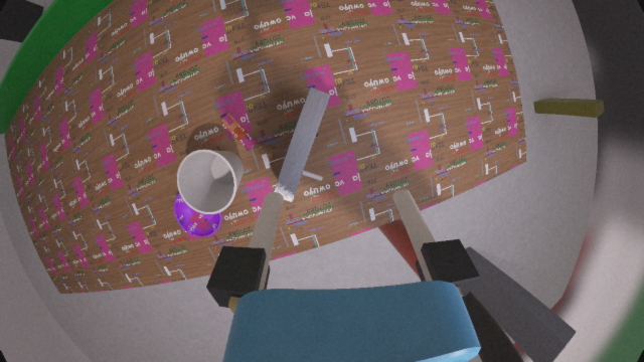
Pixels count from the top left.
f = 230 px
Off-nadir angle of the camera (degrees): 15
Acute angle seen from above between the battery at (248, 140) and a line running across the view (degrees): 49
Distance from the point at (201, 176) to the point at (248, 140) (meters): 0.10
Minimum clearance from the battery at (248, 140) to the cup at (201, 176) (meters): 0.02
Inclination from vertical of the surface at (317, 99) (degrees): 90
